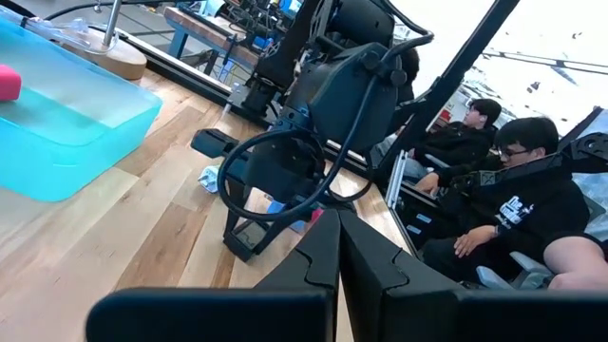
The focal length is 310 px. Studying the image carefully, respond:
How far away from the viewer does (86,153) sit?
0.270 metres

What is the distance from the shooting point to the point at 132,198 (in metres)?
0.301

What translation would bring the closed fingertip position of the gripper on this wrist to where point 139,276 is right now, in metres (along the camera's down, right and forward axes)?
(0.062, -0.140, 0.128)

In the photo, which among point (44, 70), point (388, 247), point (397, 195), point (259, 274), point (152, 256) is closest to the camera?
point (388, 247)

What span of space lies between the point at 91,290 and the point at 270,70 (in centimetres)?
56.1

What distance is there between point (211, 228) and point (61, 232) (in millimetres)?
125

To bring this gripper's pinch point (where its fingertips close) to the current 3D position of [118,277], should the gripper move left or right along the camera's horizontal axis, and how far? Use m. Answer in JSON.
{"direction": "left", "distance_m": 0.151}

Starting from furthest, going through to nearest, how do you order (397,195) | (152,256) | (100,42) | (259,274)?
(397,195) → (100,42) → (259,274) → (152,256)

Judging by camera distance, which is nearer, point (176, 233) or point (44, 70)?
point (176, 233)

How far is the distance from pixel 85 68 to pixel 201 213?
261 millimetres

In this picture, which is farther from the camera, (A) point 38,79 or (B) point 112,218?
(A) point 38,79

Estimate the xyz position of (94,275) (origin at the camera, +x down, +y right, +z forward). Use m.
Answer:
(0.075, -0.154, 0.221)

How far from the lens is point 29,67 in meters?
0.403

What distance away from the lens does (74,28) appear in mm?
536

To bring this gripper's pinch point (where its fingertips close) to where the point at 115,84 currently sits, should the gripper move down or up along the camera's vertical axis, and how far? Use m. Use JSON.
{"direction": "up", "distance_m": 0.138}

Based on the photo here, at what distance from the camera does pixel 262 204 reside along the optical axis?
16.00 inches

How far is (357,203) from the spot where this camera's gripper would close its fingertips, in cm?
54.4

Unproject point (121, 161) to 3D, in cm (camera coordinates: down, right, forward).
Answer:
(-1.3, -20.3, 33.5)

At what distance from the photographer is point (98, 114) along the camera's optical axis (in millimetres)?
418

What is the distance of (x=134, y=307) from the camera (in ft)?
0.117

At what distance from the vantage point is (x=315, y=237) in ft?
0.268

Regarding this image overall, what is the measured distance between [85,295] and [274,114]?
1.887 ft

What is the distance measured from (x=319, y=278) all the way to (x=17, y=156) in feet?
0.993

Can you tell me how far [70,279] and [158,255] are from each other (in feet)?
0.207

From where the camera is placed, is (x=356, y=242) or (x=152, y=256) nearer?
(x=356, y=242)

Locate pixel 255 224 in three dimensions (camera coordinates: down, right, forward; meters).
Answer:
(0.058, -0.057, 0.345)

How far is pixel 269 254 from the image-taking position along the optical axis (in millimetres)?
333
